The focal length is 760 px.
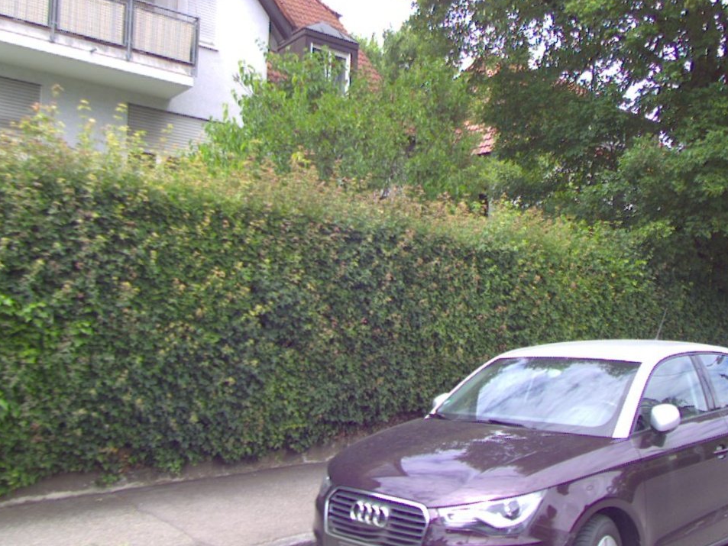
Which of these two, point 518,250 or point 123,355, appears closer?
point 123,355

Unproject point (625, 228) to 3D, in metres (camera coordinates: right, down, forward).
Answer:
(4.53, -0.74, 13.41)

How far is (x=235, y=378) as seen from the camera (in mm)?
6189

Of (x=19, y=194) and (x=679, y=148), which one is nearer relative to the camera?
(x=19, y=194)

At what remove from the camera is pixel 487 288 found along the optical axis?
28.0ft

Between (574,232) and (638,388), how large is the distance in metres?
6.42

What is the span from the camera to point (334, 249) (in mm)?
7148

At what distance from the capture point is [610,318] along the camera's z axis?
10409mm

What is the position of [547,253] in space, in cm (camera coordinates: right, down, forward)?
(227, -22, 951)

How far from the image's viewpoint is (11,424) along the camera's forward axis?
521cm

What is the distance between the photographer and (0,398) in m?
5.04

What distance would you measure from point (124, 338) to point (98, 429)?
0.69 m

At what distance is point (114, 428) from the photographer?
5762 millimetres

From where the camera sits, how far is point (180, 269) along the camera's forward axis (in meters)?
6.01

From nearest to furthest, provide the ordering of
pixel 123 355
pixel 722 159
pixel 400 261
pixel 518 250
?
pixel 123 355 → pixel 400 261 → pixel 518 250 → pixel 722 159

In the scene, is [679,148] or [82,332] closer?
[82,332]

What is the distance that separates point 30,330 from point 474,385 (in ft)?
10.2

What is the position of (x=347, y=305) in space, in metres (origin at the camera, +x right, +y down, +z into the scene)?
(-0.17, 0.31, 7.20)

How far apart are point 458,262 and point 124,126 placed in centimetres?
401

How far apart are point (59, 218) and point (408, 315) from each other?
11.8 feet

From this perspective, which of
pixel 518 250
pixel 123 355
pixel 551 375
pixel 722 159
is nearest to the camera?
pixel 551 375

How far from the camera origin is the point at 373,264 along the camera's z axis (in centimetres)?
748

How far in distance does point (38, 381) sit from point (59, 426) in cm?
38
